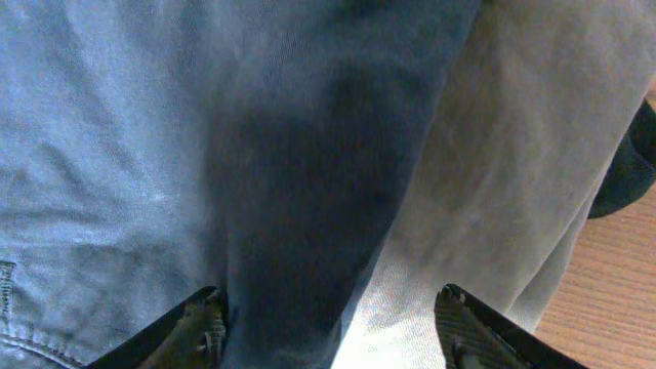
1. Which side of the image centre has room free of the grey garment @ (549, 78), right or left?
left
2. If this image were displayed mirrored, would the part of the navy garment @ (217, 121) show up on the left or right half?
right
